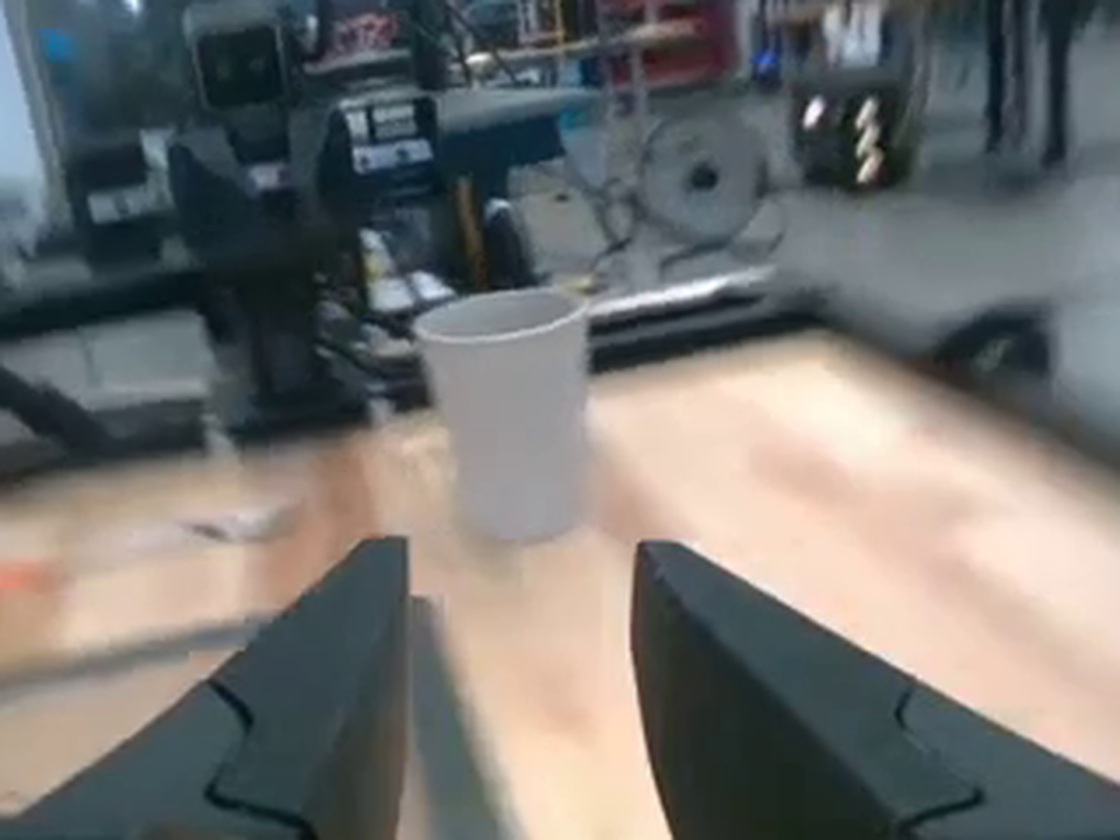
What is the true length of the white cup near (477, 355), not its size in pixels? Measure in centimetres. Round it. 12 centimetres
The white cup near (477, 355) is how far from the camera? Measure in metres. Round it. 0.52 metres
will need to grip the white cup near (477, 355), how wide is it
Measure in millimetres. 67 millimetres
